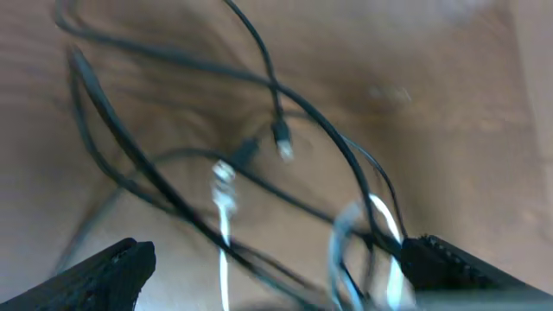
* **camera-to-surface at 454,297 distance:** 0.07m
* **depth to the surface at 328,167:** 0.29m
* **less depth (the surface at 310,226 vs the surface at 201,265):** the surface at 201,265
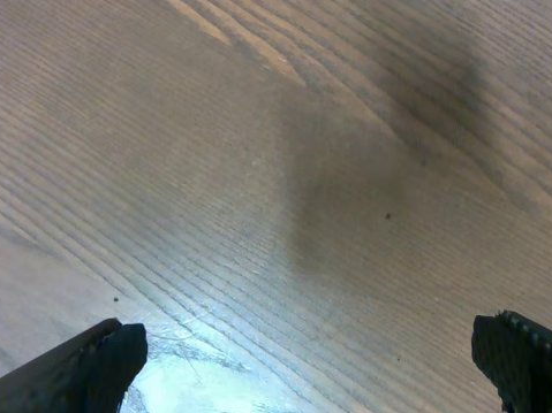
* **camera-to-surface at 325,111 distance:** 0.25m
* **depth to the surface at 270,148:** 0.25m
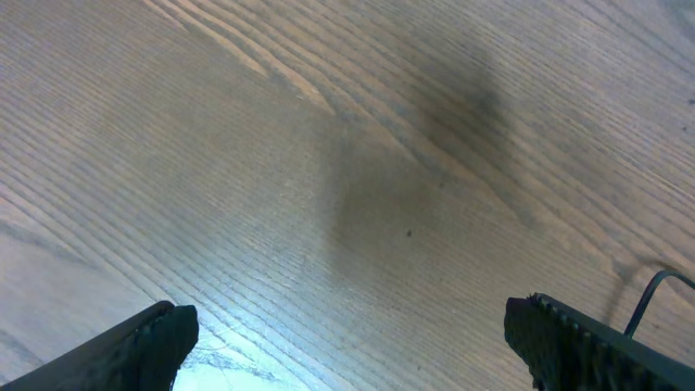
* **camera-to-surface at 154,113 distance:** 0.26m
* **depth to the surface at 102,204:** 0.24m
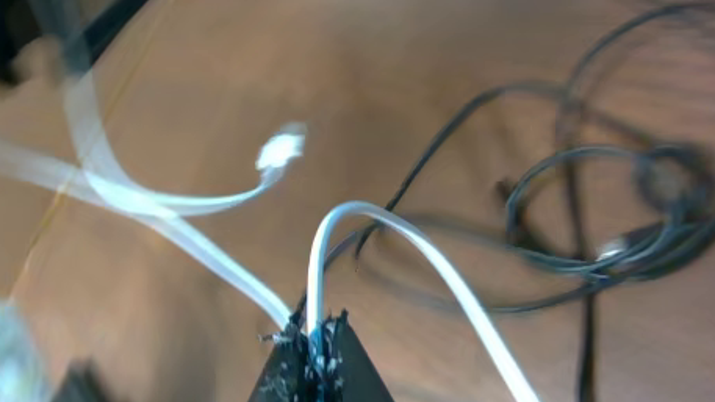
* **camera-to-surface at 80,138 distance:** 0.83m
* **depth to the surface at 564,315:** 0.31m
